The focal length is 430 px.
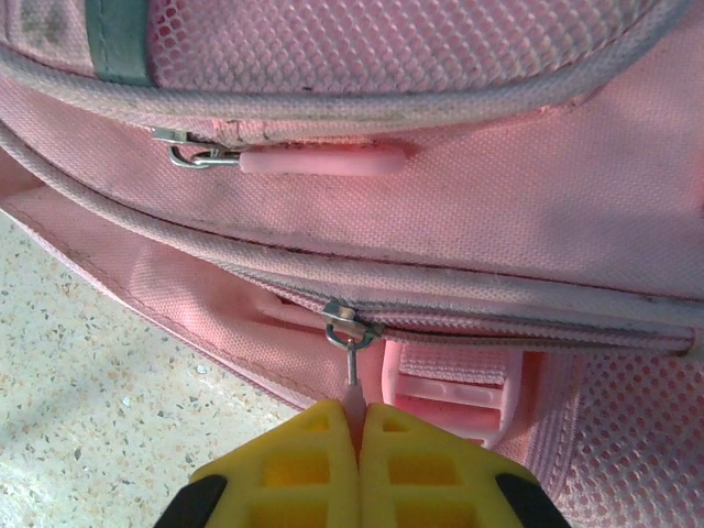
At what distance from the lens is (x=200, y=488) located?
6.0 centimetres

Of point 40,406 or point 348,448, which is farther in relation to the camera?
point 40,406

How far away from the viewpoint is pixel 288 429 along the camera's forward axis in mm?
78

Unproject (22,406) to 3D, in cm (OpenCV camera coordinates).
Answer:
(-16.1, 6.7, 20.8)

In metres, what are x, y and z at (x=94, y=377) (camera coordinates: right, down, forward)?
(-0.121, 0.051, 0.199)

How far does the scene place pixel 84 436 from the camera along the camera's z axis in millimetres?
198

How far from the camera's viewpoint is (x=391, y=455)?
70mm

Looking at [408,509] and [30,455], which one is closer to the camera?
[408,509]

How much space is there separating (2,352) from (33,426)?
0.134ft

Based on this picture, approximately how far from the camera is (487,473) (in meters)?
0.063

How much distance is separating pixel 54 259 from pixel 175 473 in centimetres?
11.9

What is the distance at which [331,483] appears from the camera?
0.202 ft

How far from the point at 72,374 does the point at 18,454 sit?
0.049m

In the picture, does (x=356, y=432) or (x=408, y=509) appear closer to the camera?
(x=408, y=509)

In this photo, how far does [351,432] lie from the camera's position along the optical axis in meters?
0.080

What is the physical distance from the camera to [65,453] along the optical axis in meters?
0.200

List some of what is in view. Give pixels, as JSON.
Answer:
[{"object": "metal slider", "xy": [350, 325]}, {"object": "pink strap buckle", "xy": [457, 391]}]
